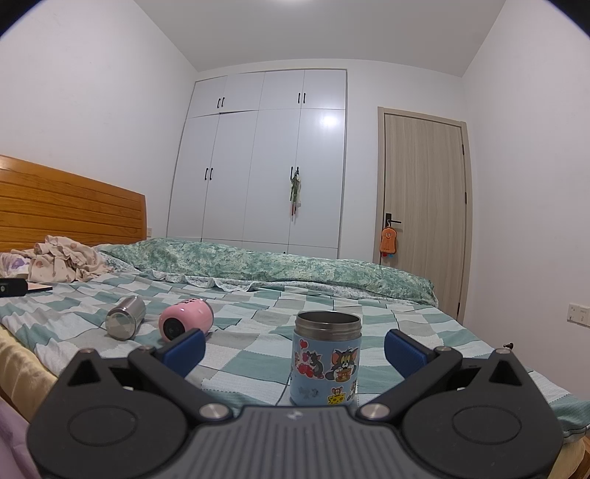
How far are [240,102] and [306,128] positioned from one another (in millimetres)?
823

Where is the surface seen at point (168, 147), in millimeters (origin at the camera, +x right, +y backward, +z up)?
(-1349, -2470, 1253)

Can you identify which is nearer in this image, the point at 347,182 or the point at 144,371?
the point at 144,371

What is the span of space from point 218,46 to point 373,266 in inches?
111.28

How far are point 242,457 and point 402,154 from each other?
2.656 m

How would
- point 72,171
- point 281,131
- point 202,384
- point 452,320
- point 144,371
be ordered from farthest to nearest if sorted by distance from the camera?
point 281,131, point 72,171, point 452,320, point 202,384, point 144,371

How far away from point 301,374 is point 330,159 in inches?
93.32

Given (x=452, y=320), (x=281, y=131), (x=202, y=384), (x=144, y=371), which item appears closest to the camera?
(x=144, y=371)

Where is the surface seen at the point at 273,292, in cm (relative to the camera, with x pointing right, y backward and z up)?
(-9.3, -110.2, -10.5)

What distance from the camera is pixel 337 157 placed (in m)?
2.363

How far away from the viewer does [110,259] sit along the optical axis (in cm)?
125.1

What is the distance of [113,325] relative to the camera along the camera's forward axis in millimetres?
428

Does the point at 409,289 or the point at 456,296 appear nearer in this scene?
the point at 409,289

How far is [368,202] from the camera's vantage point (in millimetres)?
2329

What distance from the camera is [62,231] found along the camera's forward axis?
50.17 inches

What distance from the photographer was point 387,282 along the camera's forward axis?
1.167 metres

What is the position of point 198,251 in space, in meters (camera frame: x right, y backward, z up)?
(-0.546, -1.460, 0.082)

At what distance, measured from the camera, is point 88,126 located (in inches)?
54.86

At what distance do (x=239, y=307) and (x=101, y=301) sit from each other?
0.430 meters

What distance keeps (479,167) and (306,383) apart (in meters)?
2.658

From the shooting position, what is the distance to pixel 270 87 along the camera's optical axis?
245.4cm

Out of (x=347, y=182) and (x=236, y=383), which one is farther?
(x=347, y=182)

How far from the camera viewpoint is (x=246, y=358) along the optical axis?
1.467ft
